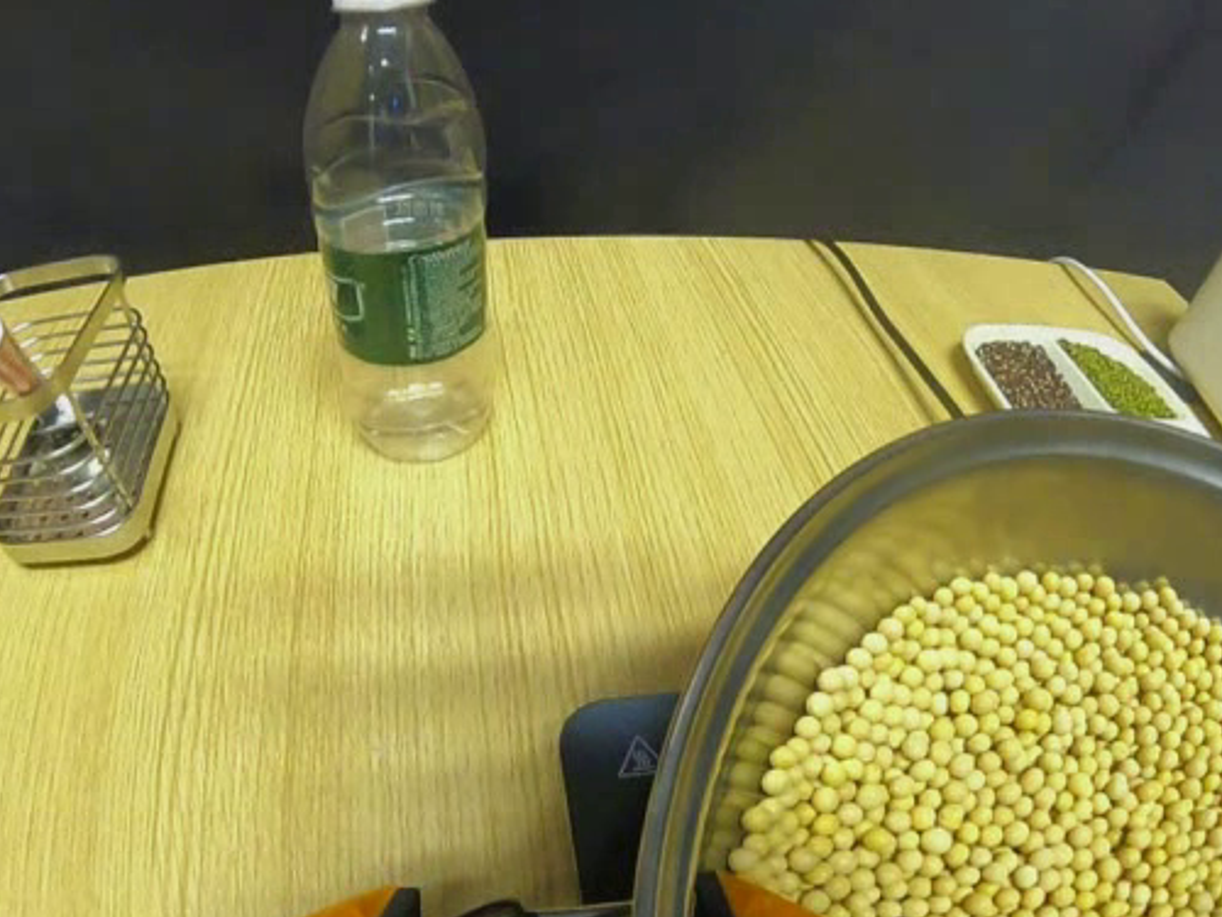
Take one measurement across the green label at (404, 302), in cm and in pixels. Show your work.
Physical size ≈ 5.4 cm
Edge pixels: (333, 310), (481, 295)
Size in pixels = sqrt((481 - 333)^2 + (310 - 295)^2) = 149 px
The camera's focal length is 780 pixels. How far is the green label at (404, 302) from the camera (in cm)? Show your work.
Depth = focal length * physical size / size in pixels = 780 * 5.4 / 149 = 28.3 cm
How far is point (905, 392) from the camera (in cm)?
36.5
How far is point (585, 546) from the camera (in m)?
0.29
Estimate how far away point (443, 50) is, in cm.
20.4
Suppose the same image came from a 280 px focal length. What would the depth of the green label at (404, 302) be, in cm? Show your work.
Depth = focal length * physical size / size in pixels = 280 * 5.4 / 149 = 10.1 cm
